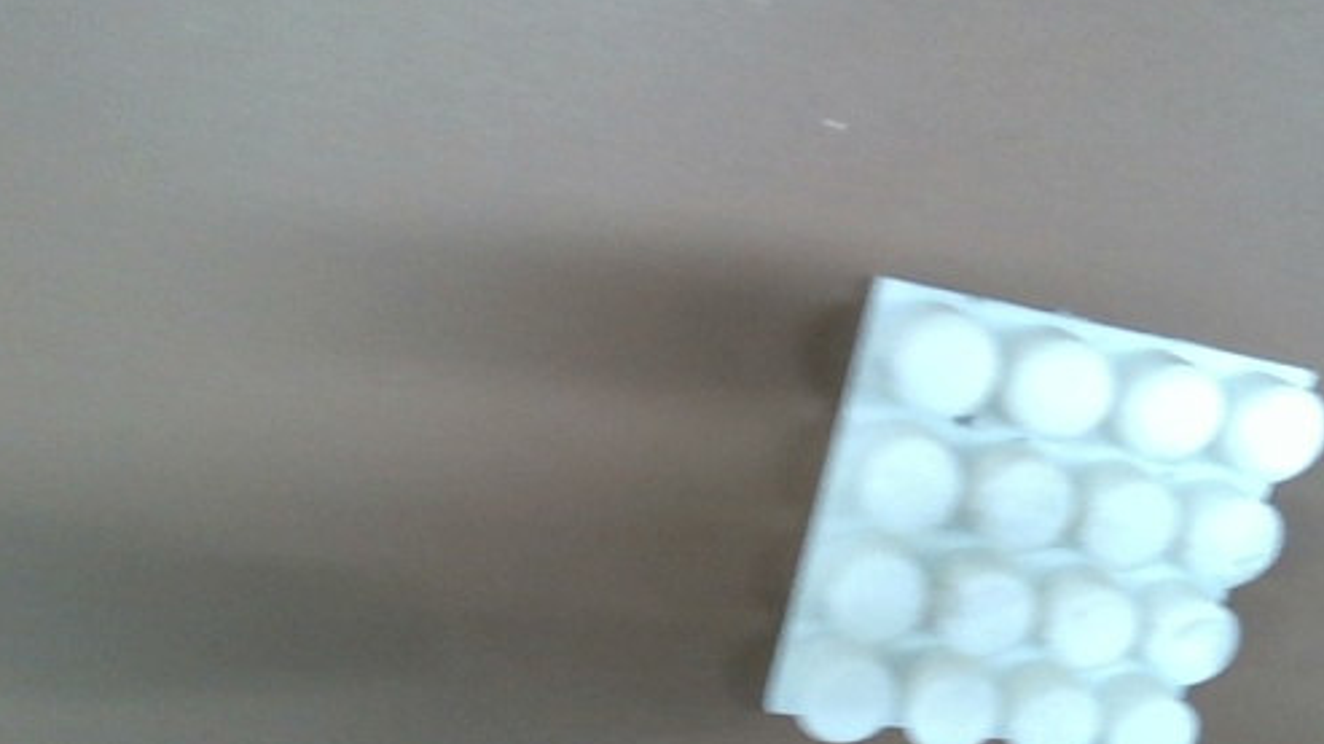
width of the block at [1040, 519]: 12 centimeters
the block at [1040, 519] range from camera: 27 centimeters
